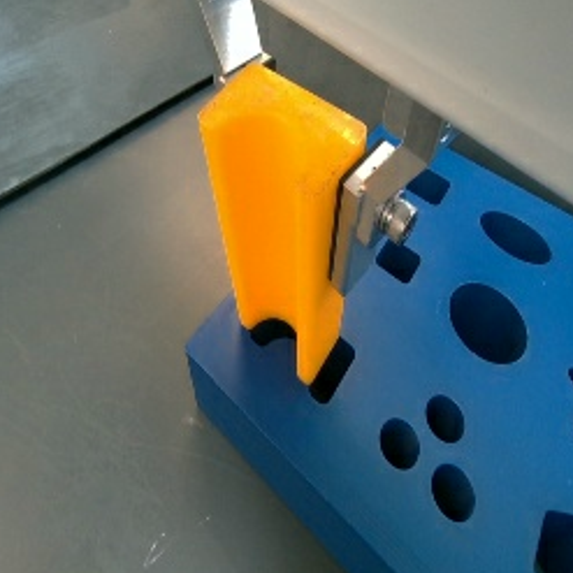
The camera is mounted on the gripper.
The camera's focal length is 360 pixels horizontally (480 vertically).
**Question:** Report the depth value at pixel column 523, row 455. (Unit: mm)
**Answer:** About 169 mm

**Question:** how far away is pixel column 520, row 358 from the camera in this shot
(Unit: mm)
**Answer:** About 196 mm

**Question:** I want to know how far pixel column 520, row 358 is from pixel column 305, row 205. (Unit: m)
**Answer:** About 0.154 m

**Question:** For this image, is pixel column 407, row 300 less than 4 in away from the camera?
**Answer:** No

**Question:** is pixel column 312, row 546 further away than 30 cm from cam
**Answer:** No

